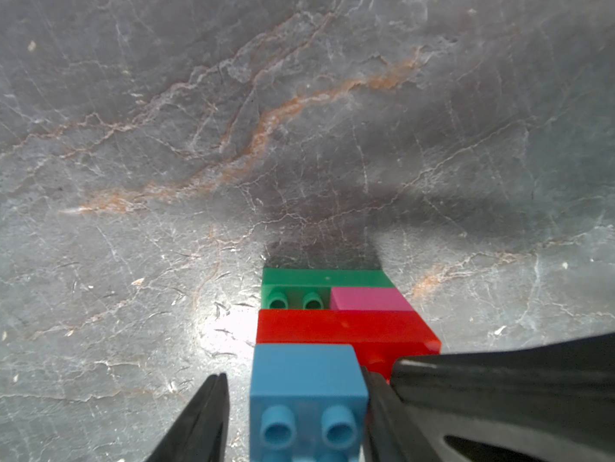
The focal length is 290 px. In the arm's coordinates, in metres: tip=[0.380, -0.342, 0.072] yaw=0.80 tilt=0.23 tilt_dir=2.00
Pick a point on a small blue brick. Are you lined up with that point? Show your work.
Small blue brick: pixel (302, 383)
Going straight down, the gripper lands at: (289, 395)
Offset right in the image ≈ 0.002 m
Offset up in the image ≈ 0.015 m
Image right, in the arm's axes = (cos(yaw), sin(yaw)) = (cos(0.80), sin(0.80)) = (0.697, 0.717)
Image up, in the arm's axes = (-sin(yaw), cos(yaw)) = (-0.717, 0.697)
Move = offset right × image right + offset up × image up = 0.002 × (0.697, 0.717) + 0.015 × (-0.717, 0.697) = (-0.009, 0.012) m
Target = tip + move = (0.380, -0.342) + (-0.009, 0.012) = (0.371, -0.330) m
Length of the move = √((-0.009)² + 0.012²) = 0.015 m
Lined up (within 0.02 m)? 0.015 < 0.02, so yes
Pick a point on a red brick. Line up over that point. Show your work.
Red brick: pixel (341, 328)
Going straight down, the gripper lands at: (289, 395)
Offset right in the image ≈ 0.019 m
Offset up in the image ≈ 0.016 m
Image right, in the arm's axes = (cos(yaw), sin(yaw)) = (cos(0.80), sin(0.80)) = (0.697, 0.717)
Image up, in the arm's axes = (-sin(yaw), cos(yaw)) = (-0.717, 0.697)
Move = offset right × image right + offset up × image up = 0.019 × (0.697, 0.717) + 0.016 × (-0.717, 0.697) = (0.002, 0.025) m
Target = tip + move = (0.380, -0.342) + (0.002, 0.025) = (0.382, -0.317) m
Length of the move = √(0.002² + 0.025²) = 0.025 m
Lined up before the move (within 0.02 m)? 0.025 ≥ 0.02, so no
